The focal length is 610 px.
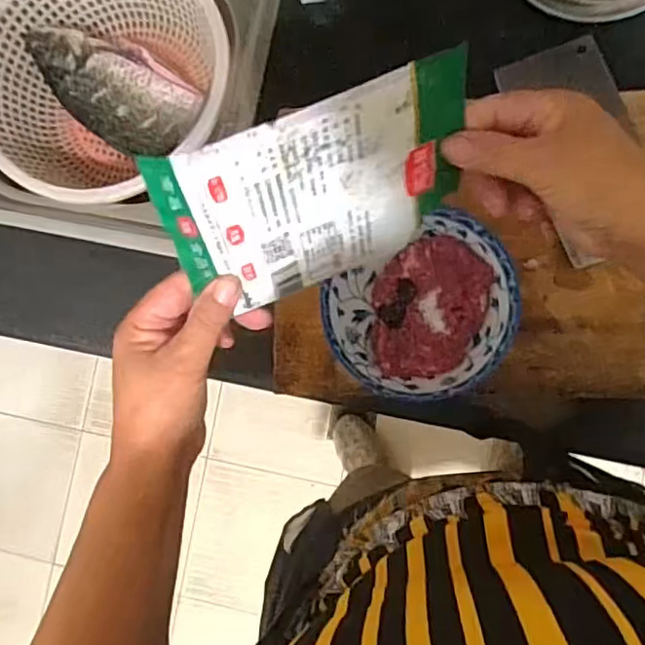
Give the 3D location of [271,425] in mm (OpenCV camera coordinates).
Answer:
(-109, 219, 1297)

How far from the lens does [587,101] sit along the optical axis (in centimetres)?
30.8

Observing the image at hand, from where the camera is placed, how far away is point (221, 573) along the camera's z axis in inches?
51.65

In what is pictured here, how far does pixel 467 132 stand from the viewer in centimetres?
32.6

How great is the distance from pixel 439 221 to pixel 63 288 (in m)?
0.37

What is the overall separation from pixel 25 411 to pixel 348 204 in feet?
4.42

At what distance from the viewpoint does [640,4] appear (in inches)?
20.40

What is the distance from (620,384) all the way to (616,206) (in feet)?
0.82

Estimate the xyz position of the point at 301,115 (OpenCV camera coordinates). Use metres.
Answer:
(-0.010, -0.095, 0.278)

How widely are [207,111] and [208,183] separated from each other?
0.34m

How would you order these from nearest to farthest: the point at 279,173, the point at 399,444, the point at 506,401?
1. the point at 279,173
2. the point at 506,401
3. the point at 399,444

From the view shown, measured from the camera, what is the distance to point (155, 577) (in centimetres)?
33.3

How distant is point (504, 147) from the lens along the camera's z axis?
0.32m

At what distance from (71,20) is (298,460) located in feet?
3.02

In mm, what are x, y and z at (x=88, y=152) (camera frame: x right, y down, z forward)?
(-267, -194, 690)

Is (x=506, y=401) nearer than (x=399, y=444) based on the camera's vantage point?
Yes

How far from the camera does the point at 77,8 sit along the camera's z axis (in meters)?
0.65

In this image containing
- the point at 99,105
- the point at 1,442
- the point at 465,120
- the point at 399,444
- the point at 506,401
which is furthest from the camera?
the point at 1,442

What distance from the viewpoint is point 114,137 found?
66.1 cm

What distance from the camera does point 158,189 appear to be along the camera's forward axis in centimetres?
28.6

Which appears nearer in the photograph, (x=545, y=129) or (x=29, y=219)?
(x=545, y=129)

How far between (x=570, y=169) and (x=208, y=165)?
0.592ft

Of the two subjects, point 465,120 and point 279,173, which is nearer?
point 279,173
